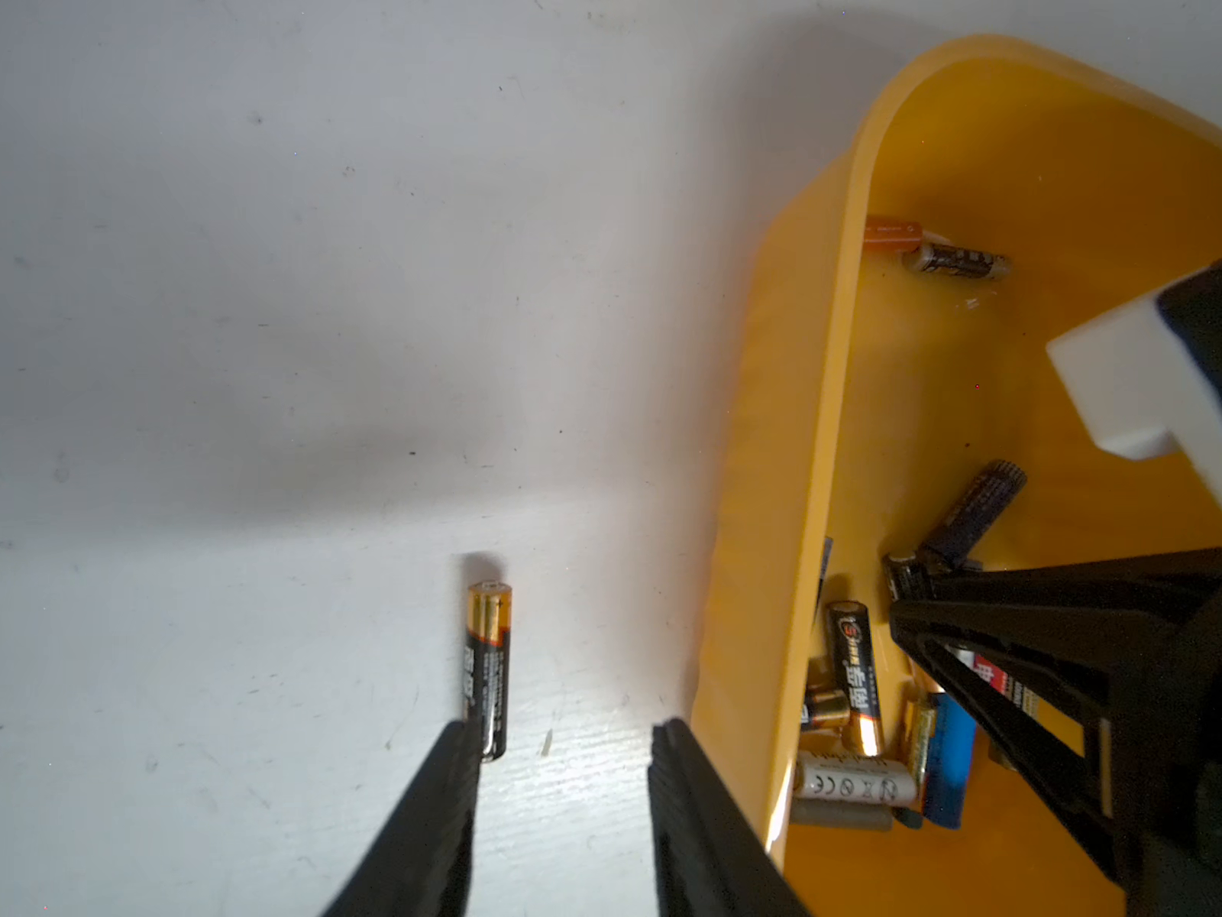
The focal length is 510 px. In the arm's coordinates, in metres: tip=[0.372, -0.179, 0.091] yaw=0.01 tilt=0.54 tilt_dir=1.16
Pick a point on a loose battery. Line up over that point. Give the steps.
Loose battery: pixel (489, 663)
Where the gripper would land: (519, 628)
Gap right in the picture ≈ -0.010 m
Gap up in the picture ≈ -0.009 m
Picture right, in the arm's axes = (cos(yaw), sin(yaw)) = (cos(0.01), sin(0.01)) = (1.000, 0.010)
Picture up, in the arm's axes = (-sin(yaw), cos(yaw)) = (-0.010, 1.000)
Move = gap right · picture right + gap up · picture up = -0.010 · (1.000, 0.010) + (-0.009) · (-0.010, 1.000) = (-0.010, -0.009) m
Target = tip + move = (0.372, -0.179) + (-0.010, -0.009) = (0.362, -0.188) m
Length of the move = √((-0.010)² + (-0.009)²) = 0.013 m
Already lined up (within 0.02 m)? 0.013 < 0.02, so yes
